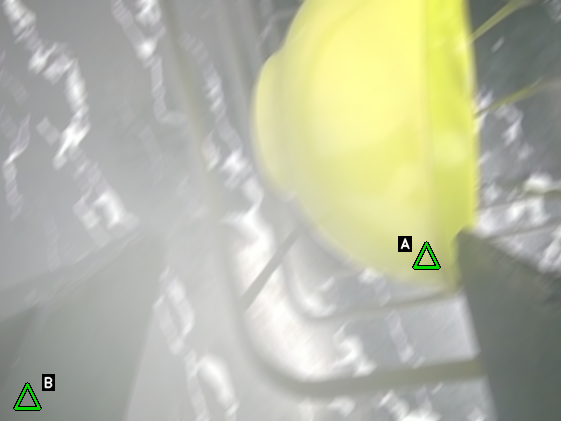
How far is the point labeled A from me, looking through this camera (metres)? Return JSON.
{"answer_m": 0.129}
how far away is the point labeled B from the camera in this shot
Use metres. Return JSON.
{"answer_m": 0.085}
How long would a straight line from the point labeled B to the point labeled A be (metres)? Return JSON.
{"answer_m": 0.091}
